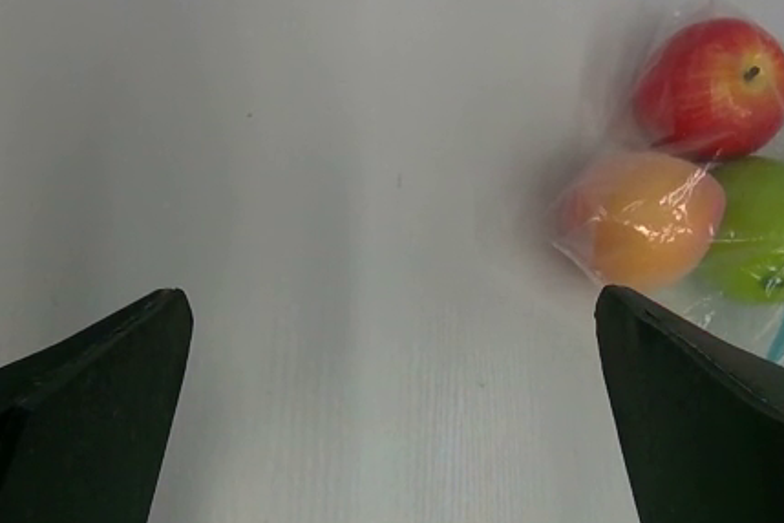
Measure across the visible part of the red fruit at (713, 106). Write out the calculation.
Real size: about 7.4 cm
Edges: (713, 21), (713, 158)
Size in the image = 158 - 21 = 137 px
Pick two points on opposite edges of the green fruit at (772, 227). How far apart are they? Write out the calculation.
Real size: about 7.6 cm
Edges: (761, 302), (783, 163)
Size in the image = sqrt((783 - 761)^2 + (302 - 163)^2) = 141 px
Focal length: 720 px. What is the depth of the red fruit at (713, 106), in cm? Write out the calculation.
Distance from the camera = focal length * real size / size in the image = 720 * 7.4 / 137 = 38.9 cm
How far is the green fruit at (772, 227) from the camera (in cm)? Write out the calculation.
Distance from the camera = focal length * real size / size in the image = 720 * 7.6 / 141 = 38.8 cm
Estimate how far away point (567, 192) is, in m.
0.393
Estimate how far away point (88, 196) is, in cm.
33.8
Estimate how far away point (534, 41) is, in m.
0.425
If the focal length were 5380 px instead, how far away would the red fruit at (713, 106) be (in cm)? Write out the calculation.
Distance from the camera = focal length * real size / size in the image = 5380 * 7.4 / 137 = 290.6 cm
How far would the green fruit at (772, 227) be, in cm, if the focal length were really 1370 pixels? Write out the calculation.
Distance from the camera = focal length * real size / size in the image = 1370 * 7.6 / 141 = 73.8 cm
